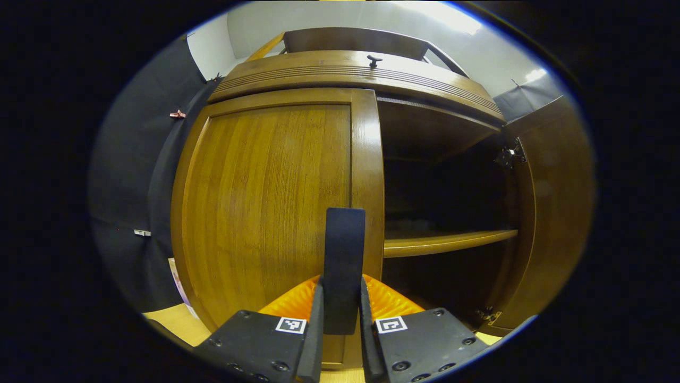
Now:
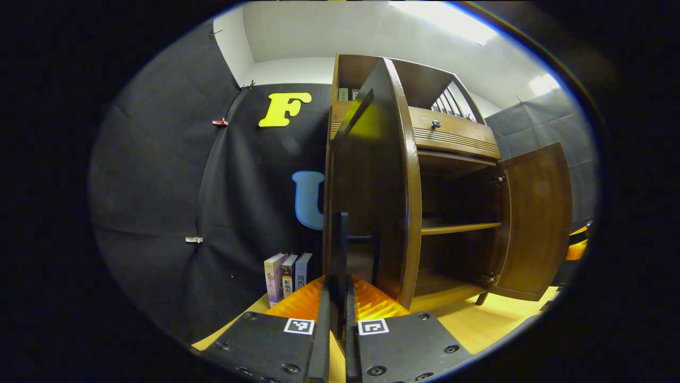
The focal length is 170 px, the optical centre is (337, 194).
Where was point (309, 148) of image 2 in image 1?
hidden
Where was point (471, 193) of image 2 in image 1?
[467, 183]
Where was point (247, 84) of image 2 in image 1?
[213, 77]
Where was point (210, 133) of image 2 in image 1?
[166, 125]
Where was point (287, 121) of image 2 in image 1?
hidden
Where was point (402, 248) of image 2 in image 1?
on the gripper
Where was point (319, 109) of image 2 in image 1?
hidden
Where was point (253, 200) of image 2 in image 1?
hidden
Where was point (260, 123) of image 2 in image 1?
hidden
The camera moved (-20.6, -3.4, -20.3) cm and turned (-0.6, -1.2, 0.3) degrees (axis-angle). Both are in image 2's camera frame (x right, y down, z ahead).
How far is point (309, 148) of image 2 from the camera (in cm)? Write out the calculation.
Match in image 1: hidden, so can't triangulate
Estimated depth ≈ 86.4 cm
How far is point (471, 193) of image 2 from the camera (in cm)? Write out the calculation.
Match in image 1: (467, 183)
Lens distortion: too large to triangulate
Estimated depth ≈ 54.6 cm
